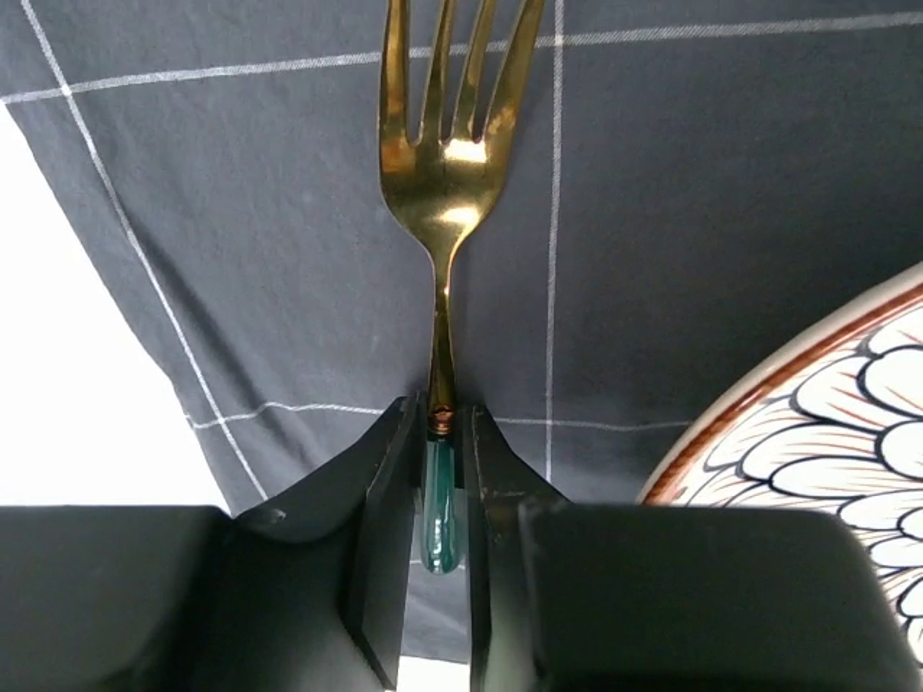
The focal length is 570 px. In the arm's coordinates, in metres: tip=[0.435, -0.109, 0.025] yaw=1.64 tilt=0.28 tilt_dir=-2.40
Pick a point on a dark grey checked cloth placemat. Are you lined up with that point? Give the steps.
Dark grey checked cloth placemat: pixel (716, 169)
Spot straight below the gripper: (438, 414)
Gap right in the picture ≈ 0.052 m
Gap up in the picture ≈ 0.070 m
Picture right, in the arm's axes = (cos(yaw), sin(yaw)) = (cos(1.64), sin(1.64)) = (-0.069, 0.998)
Picture up, in the arm's axes = (-sin(yaw), cos(yaw)) = (-0.998, -0.069)
Move = gap right × picture right + gap up × picture up = 0.052 × (-0.069, 0.998) + 0.070 × (-0.998, -0.069) = (-0.073, 0.047) m
Target = tip + move = (0.435, -0.109) + (-0.073, 0.047) = (0.362, -0.062) m
Length of the move = √((-0.073)² + 0.047²) = 0.087 m
Lined up (within 0.02 m)? 0.087 ≥ 0.02, so no
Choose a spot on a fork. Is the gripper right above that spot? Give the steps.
Fork: pixel (440, 180)
Spot straight below the gripper: (438, 414)
Gap right in the picture ≈ 0.002 m
Gap up in the picture ≈ 0.064 m
Picture right, in the arm's axes = (cos(yaw), sin(yaw)) = (cos(1.64), sin(1.64)) = (-0.069, 0.998)
Picture up, in the arm's axes = (-sin(yaw), cos(yaw)) = (-0.998, -0.069)
Move = gap right × picture right + gap up × picture up = 0.002 × (-0.069, 0.998) + 0.064 × (-0.998, -0.069) = (-0.064, -0.002) m
Target = tip + move = (0.435, -0.109) + (-0.064, -0.002) = (0.371, -0.111) m
Length of the move = √((-0.064)² + (-0.002)²) = 0.064 m
Lined up (within 0.02 m)? 0.064 ≥ 0.02, so no
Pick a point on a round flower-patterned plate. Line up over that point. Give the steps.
Round flower-patterned plate: pixel (818, 431)
Spot straight below the gripper: (438, 414)
Gap right in the picture ≈ 0.088 m
Gap up in the picture ≈ 0.014 m, ignoring height (the point only appears below the landing spot because of the viewpoint)
Picture right, in the arm's axes = (cos(yaw), sin(yaw)) = (cos(1.64), sin(1.64)) = (-0.069, 0.998)
Picture up, in the arm's axes = (-sin(yaw), cos(yaw)) = (-0.998, -0.069)
Move = gap right × picture right + gap up × picture up = 0.088 × (-0.069, 0.998) + 0.014 × (-0.998, -0.069) = (-0.020, 0.087) m
Target = tip + move = (0.435, -0.109) + (-0.020, 0.087) = (0.415, -0.022) m
Length of the move = √((-0.020)² + 0.087²) = 0.089 m
Lined up before the move (within 0.02 m)? 0.089 ≥ 0.02, so no
